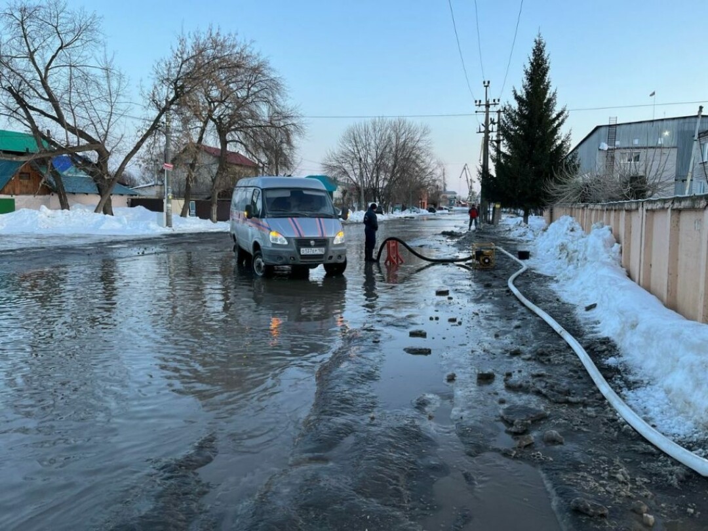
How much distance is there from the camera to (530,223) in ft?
125

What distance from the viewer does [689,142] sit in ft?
166

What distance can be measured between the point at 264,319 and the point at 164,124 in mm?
28880

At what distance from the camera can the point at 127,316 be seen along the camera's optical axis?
8.38 meters

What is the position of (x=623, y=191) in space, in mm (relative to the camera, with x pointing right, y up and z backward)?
(8505, 2346, -16828)

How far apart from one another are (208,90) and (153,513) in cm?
3571

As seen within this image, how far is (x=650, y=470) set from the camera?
360 centimetres

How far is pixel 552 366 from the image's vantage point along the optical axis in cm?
600

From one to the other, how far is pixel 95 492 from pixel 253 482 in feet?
3.15

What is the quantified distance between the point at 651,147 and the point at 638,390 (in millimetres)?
43211

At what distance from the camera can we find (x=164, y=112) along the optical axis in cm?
3350

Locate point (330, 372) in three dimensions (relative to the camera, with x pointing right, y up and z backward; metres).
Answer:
(-0.25, -1.15, -5.75)

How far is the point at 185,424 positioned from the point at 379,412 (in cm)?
163

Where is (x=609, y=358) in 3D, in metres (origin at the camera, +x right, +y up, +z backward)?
(2.84, -1.04, -5.93)

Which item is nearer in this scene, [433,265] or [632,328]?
[632,328]

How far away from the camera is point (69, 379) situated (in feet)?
17.6

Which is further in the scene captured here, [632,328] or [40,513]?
[632,328]

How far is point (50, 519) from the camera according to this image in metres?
3.01

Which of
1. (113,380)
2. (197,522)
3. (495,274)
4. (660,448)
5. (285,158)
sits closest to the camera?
(197,522)

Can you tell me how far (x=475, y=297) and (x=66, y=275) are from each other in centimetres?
973

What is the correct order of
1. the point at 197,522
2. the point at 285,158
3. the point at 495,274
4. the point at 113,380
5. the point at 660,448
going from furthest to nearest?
the point at 285,158 > the point at 495,274 > the point at 113,380 > the point at 660,448 > the point at 197,522

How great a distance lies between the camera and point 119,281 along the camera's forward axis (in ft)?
39.8

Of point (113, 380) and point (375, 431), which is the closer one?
point (375, 431)
